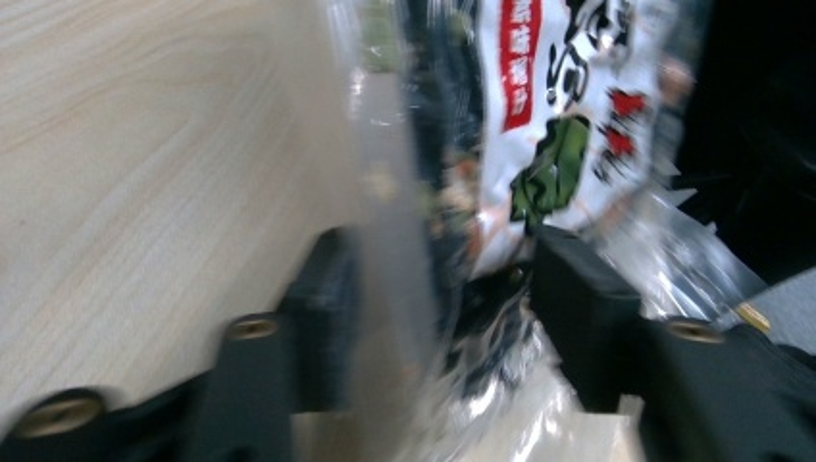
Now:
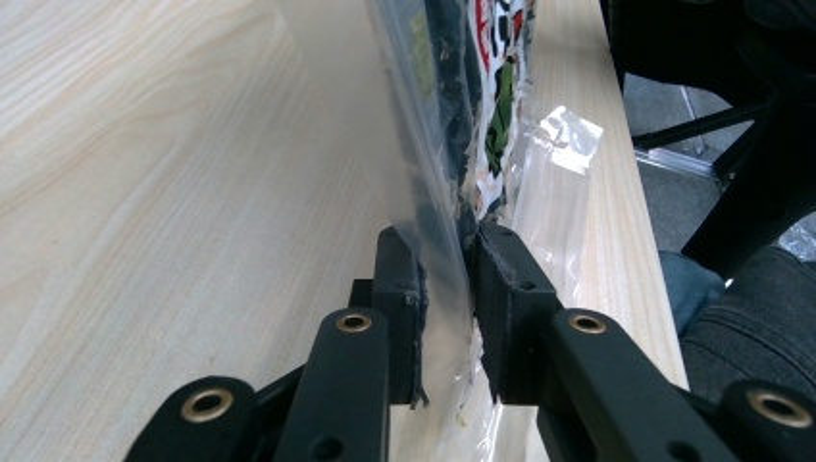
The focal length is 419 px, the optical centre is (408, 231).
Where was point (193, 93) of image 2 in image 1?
[214, 64]
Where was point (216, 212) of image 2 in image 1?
[235, 213]
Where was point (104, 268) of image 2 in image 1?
[89, 266]
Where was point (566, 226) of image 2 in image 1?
hidden
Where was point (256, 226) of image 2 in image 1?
[282, 237]
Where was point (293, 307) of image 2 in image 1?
hidden
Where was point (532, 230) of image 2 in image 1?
hidden
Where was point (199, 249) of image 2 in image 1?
[212, 256]
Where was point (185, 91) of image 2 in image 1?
[204, 60]
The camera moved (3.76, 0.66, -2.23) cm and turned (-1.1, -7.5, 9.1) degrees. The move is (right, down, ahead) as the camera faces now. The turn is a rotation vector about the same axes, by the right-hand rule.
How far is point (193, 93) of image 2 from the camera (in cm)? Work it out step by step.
In image 1: (214, 64)
Lens distortion: small
Corrected for the turn = (214, 64) rotated by (1.1, 7.5, -9.1) degrees = (253, 91)
Disparity in x = 253 - 193 = 60 px
Pixels from centre = 253 - 408 = -155 px
Depth = (focal length * move right - pixels from centre * move ahead) / disparity = (419 * 3.76 - (-155) * (-2.23)) / 60 = (1575.44 - 345.65) / 60 = 1229.79 / 60 = 20.5 cm
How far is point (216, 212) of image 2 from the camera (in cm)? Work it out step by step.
In image 1: (235, 213)
Lens distortion: small
Corrected for the turn = (235, 213) rotated by (1.1, 7.5, -9.1) degrees = (295, 228)
Disparity in x = 295 - 216 = 79 px
Pixels from centre = 295 - 408 = -113 px
Depth = (focal length * move right - pixels from centre * move ahead) / disparity = (419 * 3.76 - (-113) * (-2.23)) / 79 = (1575.44 - 251.99) / 79 = 1323.45 / 79 = 16.8 cm
